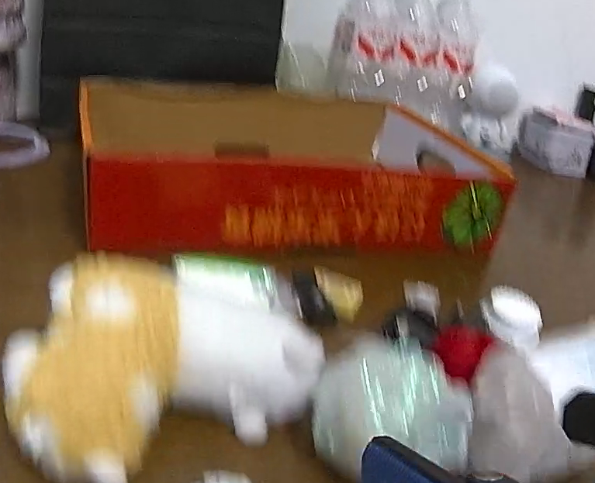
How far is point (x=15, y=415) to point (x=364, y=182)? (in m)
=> approximately 0.282m
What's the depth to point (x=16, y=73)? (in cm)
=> approximately 59.6cm
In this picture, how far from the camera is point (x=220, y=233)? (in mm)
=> approximately 383mm
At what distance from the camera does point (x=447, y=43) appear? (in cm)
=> approximately 73.8cm
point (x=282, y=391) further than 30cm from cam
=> no
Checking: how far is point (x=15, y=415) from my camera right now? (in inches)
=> approximately 7.0in
